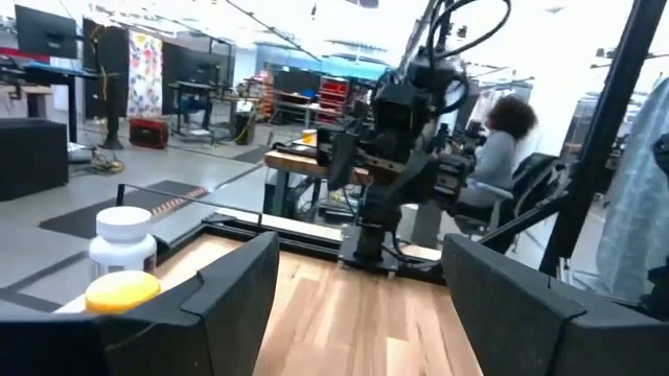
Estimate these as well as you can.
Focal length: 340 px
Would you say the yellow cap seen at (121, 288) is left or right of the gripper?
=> Going by the photo, left.
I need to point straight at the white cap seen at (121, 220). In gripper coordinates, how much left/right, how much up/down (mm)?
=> It's 238 millimetres left and 96 millimetres down in the gripper's frame.
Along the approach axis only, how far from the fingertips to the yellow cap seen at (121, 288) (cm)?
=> Approximately 10.7 centimetres.
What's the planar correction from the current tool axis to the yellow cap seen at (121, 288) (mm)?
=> Shift 166 millimetres left and 95 millimetres down.
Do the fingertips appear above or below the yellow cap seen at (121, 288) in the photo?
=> The fingertips appear above the yellow cap seen at (121, 288) in the photo.
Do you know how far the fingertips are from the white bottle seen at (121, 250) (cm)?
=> The gap is 33.9 centimetres.
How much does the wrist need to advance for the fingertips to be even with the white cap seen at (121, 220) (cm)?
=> 22.6 centimetres.
